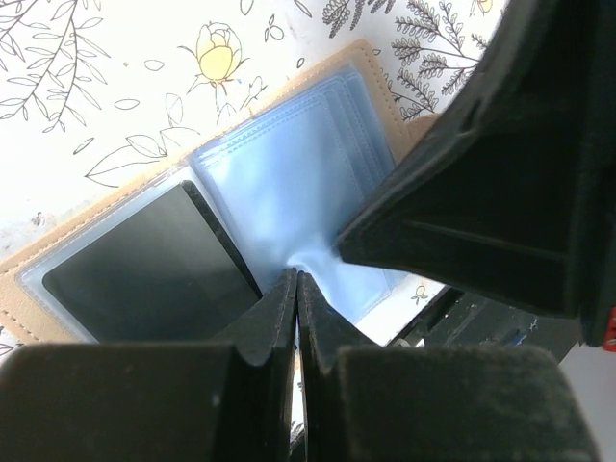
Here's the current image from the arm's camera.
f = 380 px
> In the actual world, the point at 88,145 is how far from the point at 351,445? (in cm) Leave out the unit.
12.1
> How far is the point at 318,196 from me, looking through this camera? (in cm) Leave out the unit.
14.9
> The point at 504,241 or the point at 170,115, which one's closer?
point at 504,241
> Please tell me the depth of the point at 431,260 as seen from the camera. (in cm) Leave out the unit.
13.0
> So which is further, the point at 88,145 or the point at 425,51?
point at 425,51
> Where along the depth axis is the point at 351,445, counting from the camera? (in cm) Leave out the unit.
3.0
